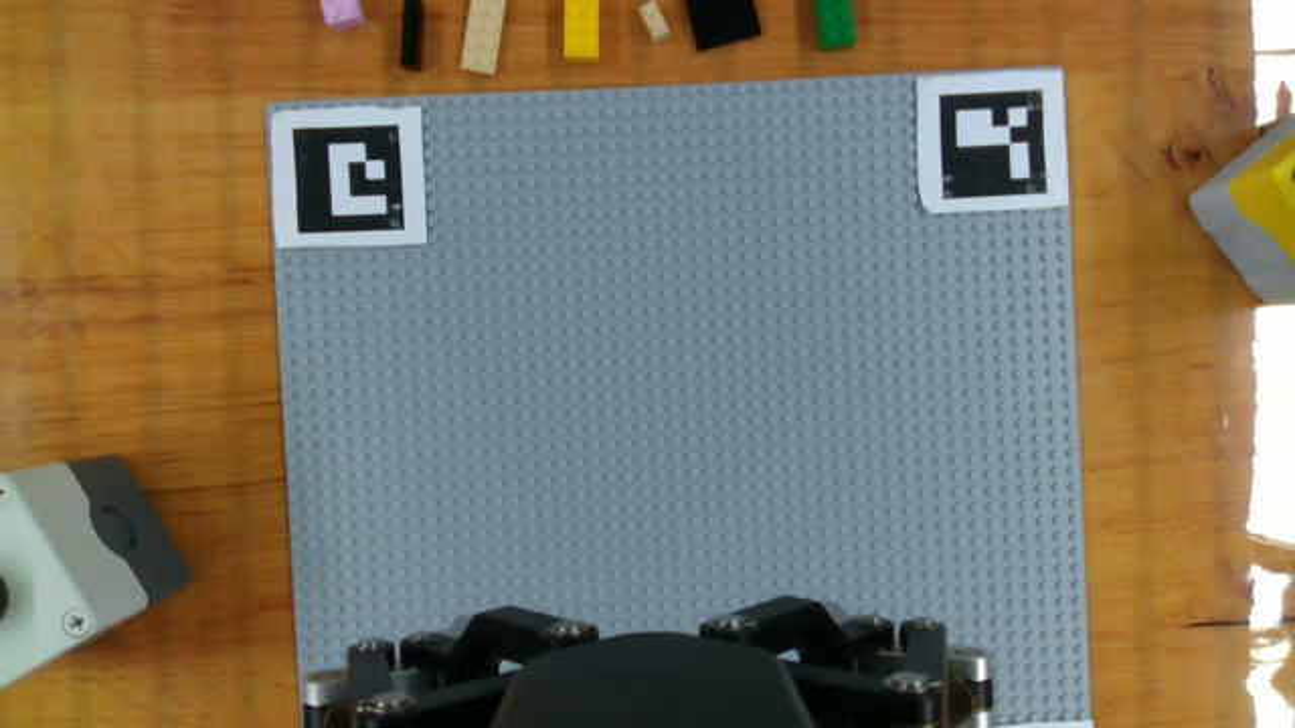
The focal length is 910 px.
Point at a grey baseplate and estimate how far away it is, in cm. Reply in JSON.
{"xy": [680, 401], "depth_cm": 44.3}
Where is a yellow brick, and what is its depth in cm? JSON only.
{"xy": [577, 49], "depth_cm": 43.2}
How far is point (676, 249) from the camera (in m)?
0.442
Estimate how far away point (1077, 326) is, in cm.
44.7
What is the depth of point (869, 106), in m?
0.442
